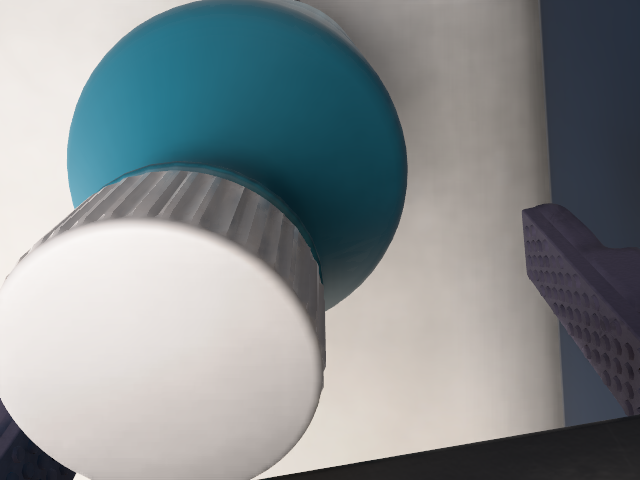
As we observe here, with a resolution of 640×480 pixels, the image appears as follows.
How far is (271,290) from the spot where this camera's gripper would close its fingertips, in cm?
10.1

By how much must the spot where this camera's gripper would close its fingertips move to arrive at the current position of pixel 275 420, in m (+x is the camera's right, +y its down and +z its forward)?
(-0.004, 0.007, -0.094)

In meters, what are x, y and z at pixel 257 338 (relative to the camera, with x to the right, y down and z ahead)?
(-0.006, 0.010, 0.054)

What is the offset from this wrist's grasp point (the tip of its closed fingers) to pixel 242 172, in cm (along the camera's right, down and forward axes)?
(-1.0, -2.1, -7.5)

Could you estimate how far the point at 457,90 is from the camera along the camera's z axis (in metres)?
0.221

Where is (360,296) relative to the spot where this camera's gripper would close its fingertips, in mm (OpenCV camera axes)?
(19, 14, 106)

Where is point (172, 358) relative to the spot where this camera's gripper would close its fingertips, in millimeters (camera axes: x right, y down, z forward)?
(-14, 0, -97)

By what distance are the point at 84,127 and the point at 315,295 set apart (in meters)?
0.063

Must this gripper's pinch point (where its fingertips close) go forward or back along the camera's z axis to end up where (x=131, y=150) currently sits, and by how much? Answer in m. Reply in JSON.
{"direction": "back", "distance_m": 0.067}

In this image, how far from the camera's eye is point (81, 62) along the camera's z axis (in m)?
0.216

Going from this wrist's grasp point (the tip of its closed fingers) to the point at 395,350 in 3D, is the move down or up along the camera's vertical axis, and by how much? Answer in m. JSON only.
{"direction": "down", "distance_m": 0.041}

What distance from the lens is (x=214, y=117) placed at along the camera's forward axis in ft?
0.275

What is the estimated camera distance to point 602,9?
146 millimetres

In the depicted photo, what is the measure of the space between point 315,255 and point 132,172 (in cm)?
2.4

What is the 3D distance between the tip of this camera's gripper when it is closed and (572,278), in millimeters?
65

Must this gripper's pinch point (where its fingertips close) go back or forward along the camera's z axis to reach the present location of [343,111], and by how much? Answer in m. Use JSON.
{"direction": "back", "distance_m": 0.057}

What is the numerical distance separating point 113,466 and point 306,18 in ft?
0.262

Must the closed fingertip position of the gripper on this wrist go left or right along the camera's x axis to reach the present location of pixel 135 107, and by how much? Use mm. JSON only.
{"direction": "left", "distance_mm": 29}

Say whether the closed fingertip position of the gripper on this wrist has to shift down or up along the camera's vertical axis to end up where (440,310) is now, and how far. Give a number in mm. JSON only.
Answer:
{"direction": "down", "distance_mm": 21}

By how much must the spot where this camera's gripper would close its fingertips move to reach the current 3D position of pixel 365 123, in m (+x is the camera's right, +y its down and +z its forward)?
(0.009, -0.033, -0.054)
